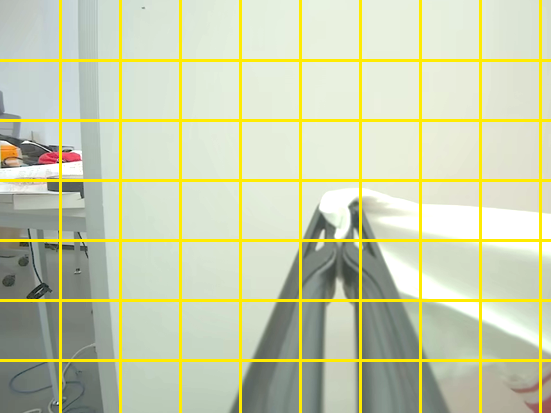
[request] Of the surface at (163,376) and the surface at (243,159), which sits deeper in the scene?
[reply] the surface at (163,376)
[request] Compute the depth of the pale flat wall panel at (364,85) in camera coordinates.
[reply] 327 millimeters
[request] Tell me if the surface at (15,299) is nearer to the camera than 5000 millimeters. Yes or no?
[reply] yes
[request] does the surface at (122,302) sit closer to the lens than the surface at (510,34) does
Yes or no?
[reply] no
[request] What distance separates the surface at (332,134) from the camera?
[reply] 346 millimeters
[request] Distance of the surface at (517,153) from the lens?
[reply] 299 millimeters
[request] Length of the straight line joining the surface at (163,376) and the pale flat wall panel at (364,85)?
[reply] 457 millimeters
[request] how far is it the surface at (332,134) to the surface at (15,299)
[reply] 2267 millimeters
